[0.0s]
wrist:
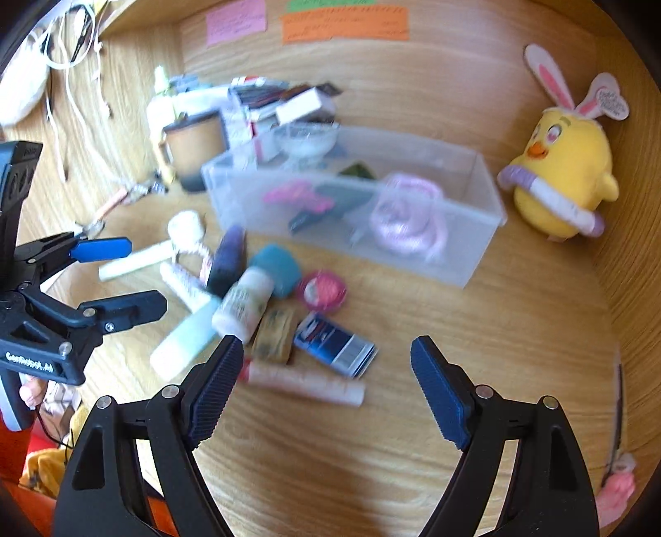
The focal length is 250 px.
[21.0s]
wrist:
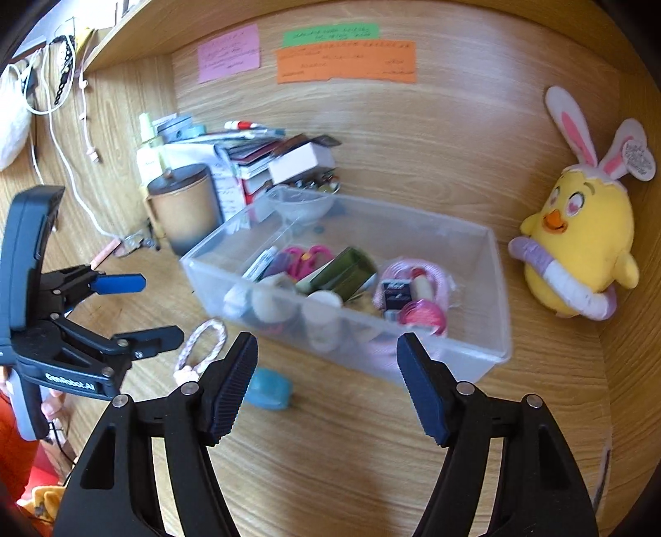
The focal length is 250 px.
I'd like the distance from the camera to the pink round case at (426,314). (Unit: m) 0.171
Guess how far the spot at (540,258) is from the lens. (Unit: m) 0.185
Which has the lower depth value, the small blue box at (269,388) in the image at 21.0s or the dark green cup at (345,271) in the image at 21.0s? small blue box
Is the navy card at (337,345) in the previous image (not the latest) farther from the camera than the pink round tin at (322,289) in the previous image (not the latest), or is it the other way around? pink round tin
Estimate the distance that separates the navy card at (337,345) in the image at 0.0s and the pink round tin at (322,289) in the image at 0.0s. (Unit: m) 0.044
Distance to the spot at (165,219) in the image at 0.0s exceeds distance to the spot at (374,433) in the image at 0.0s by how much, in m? 0.172
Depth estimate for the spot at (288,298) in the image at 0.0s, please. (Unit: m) 0.190
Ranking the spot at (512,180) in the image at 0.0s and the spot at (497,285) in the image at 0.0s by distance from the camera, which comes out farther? spot at (512,180) in the image at 0.0s
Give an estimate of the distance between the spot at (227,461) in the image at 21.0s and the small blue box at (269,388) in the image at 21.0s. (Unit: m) 0.071
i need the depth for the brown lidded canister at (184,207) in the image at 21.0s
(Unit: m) 0.278
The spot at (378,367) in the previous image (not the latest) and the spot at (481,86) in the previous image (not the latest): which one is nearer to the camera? spot at (378,367) in the previous image (not the latest)
